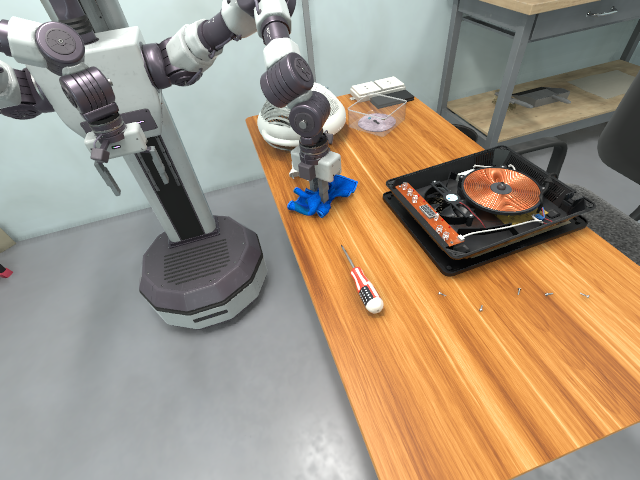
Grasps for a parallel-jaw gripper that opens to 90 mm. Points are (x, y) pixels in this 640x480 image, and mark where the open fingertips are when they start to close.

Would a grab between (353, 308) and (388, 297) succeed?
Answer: Yes

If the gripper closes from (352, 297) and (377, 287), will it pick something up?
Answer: Yes

